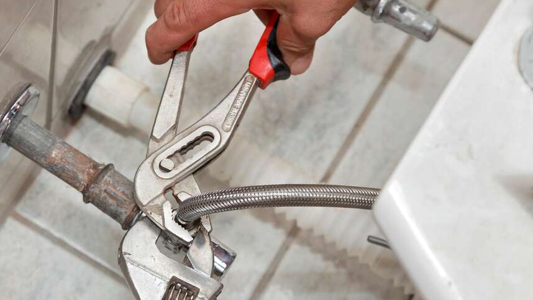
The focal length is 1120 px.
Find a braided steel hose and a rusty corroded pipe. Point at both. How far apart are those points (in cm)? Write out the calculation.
Braided steel hose: at (276, 198), depth ≈ 81.5 cm
Rusty corroded pipe: at (77, 171), depth ≈ 91.1 cm
Gap in the image plane ≈ 15.6 cm
Depth gap = 91.1 - 81.5 = 9.6 cm
Distance = √(gap in the image plane² + depth gap²) = √(15.6² + 9.6²) = 18.3 cm
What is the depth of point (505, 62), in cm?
75.3
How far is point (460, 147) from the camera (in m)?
0.735
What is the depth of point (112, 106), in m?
1.151
